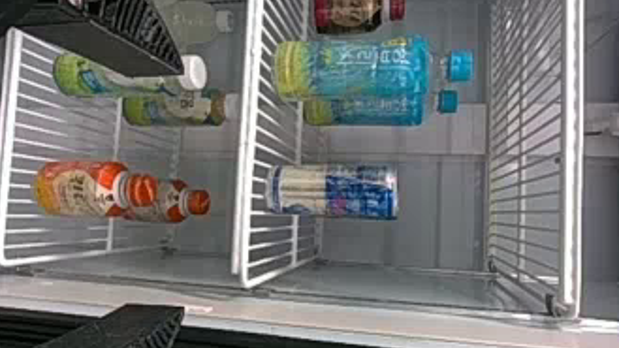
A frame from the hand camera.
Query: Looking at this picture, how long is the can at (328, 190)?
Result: Roughly 13.2 centimeters at its longest.
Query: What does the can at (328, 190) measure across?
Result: About 5.2 centimeters, judging by the image.
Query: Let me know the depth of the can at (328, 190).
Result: Roughly 41.1 centimeters from the viewpoint.
